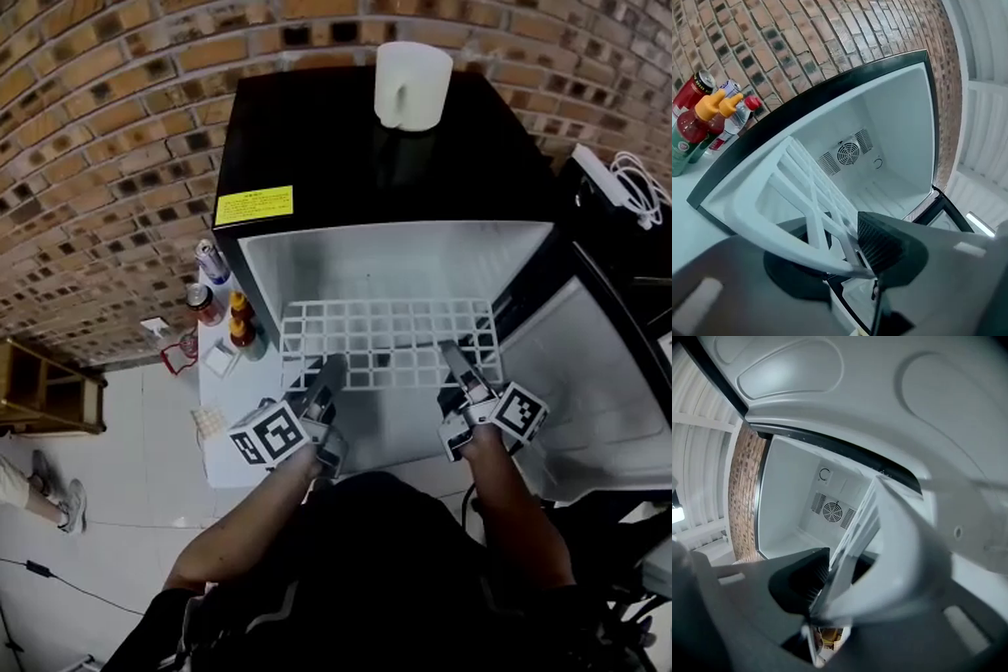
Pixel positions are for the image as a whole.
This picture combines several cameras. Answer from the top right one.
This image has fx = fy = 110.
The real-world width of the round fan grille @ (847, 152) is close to 8.0 cm.
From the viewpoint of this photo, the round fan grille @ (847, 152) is 38.6 cm away.
